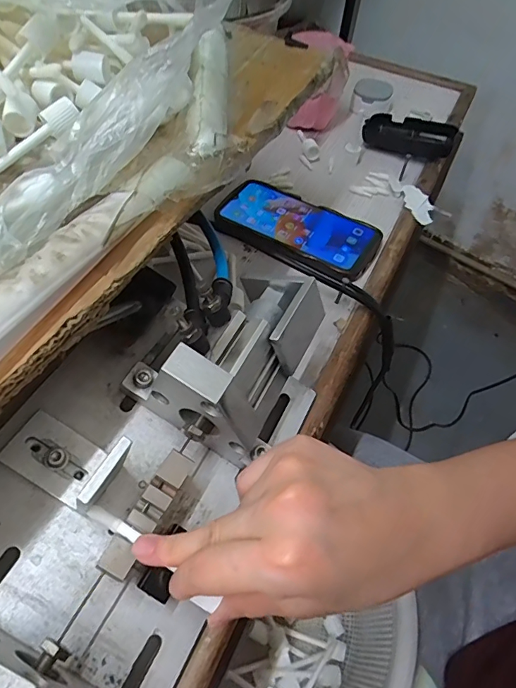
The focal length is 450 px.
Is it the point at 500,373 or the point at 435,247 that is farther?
the point at 435,247

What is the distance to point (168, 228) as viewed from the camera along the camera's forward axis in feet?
0.849

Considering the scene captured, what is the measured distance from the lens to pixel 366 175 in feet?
1.807

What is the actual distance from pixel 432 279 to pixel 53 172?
140.3 centimetres

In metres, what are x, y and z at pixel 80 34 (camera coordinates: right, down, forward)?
(-0.120, -0.209, 0.305)

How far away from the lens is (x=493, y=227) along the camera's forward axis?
133.2 cm

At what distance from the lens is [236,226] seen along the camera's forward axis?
474 millimetres

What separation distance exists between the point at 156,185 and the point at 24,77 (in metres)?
0.130

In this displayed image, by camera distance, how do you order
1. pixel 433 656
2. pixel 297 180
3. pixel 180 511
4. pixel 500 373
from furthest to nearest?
pixel 500 373 > pixel 297 180 > pixel 433 656 > pixel 180 511

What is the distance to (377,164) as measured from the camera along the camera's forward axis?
1.856 feet

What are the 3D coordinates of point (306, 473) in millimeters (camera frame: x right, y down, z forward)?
(21, 56, 195)

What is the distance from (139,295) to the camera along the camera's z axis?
0.991ft

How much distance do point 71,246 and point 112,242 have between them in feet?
0.066

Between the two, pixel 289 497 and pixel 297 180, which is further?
pixel 297 180

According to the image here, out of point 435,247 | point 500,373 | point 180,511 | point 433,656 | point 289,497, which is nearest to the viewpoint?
point 289,497

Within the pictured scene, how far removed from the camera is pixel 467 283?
1.497m

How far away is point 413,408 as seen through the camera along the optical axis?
1.235 metres

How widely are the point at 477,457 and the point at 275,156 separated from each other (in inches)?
17.04

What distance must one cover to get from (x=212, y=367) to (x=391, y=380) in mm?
1058

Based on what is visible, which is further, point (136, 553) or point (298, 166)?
point (298, 166)

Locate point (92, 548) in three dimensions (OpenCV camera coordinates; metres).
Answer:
(-0.093, 0.115, 0.254)

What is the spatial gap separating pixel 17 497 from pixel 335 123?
0.632 meters

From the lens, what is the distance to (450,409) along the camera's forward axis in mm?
1242
